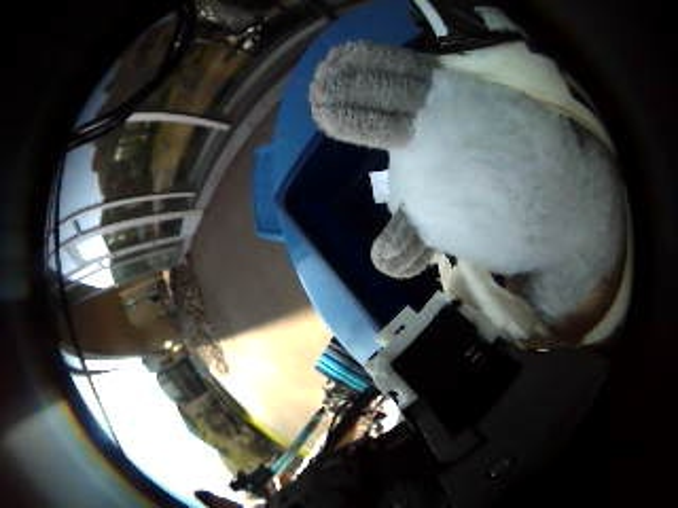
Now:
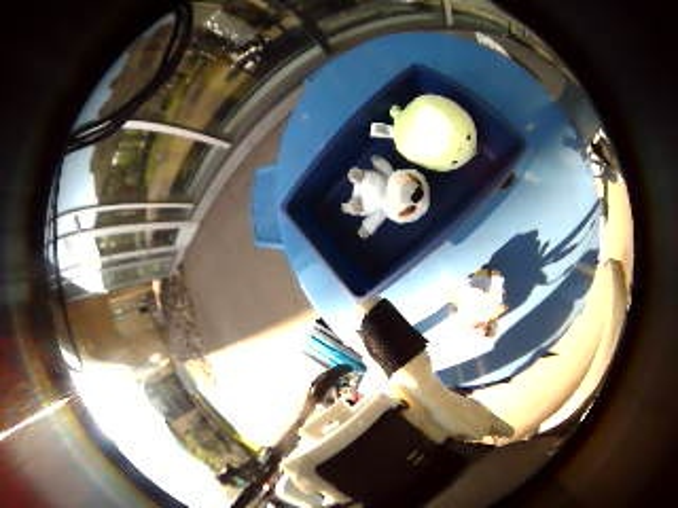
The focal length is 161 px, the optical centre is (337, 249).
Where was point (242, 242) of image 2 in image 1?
[247, 229]
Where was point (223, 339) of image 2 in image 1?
[233, 327]
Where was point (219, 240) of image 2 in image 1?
[223, 227]
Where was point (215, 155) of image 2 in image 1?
[215, 139]
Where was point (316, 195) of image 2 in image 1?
[330, 178]
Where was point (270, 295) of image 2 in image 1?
[277, 285]
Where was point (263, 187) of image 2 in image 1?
[263, 169]
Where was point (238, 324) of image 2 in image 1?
[246, 313]
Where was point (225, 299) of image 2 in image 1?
[232, 288]
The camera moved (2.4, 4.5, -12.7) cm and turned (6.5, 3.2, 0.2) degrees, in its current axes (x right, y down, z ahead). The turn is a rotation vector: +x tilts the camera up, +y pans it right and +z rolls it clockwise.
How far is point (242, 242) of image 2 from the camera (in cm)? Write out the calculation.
Same point in image 1: (247, 229)
Lens distortion: too large to triangulate
Estimated depth ≈ 156.5 cm
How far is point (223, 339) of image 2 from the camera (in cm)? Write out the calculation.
Same point in image 1: (233, 327)
Lens distortion: too large to triangulate
Estimated depth ≈ 224.3 cm
